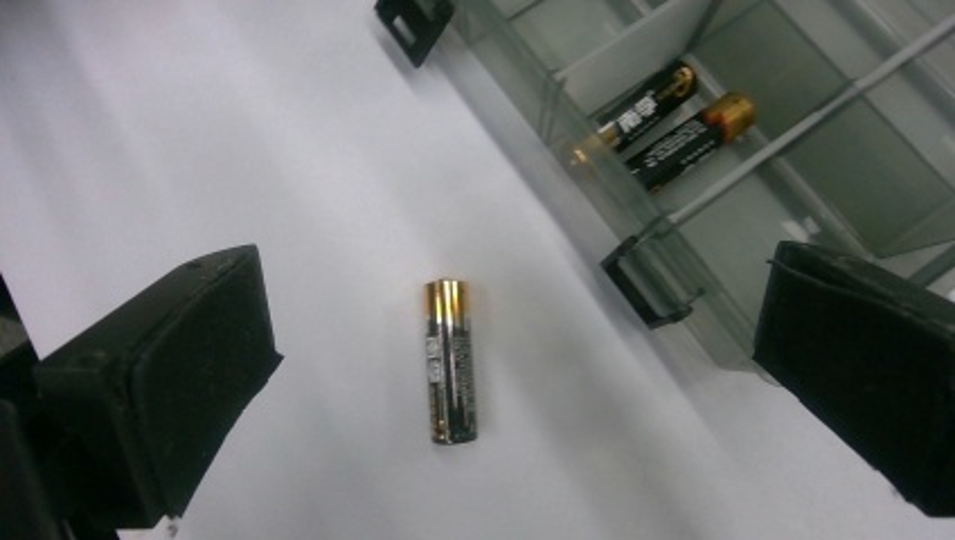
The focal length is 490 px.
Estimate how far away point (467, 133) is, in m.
0.172
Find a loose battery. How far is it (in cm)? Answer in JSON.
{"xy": [451, 363], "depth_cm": 14.6}
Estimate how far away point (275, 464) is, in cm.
15.4
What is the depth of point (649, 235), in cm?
12.9
